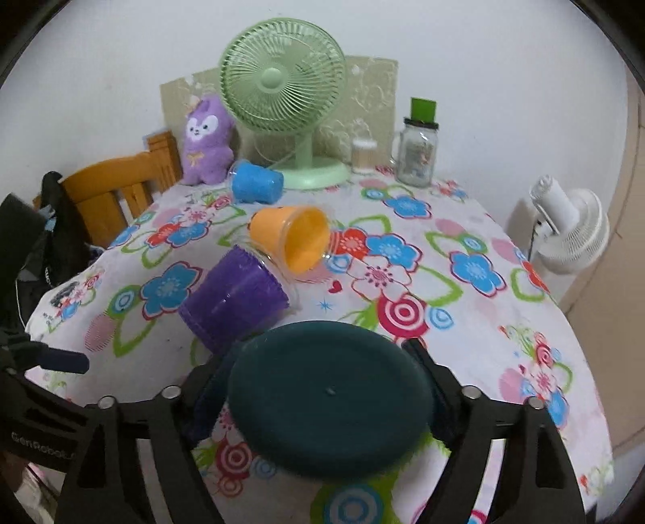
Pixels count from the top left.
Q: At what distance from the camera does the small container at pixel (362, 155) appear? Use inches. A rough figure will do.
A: 19 inches
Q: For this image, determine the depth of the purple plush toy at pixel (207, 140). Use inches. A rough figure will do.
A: 18 inches
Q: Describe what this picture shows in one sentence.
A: A robot gripper reaches over a table with a floral cloth, holding a dark green rounded object near tipped-over cups, a fan, a purple plush toy and a glass jar.
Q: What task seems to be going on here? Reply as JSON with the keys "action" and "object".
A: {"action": "holding or moving an object over the table", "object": "dark green rounded item"}
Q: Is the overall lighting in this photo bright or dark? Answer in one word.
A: Bright
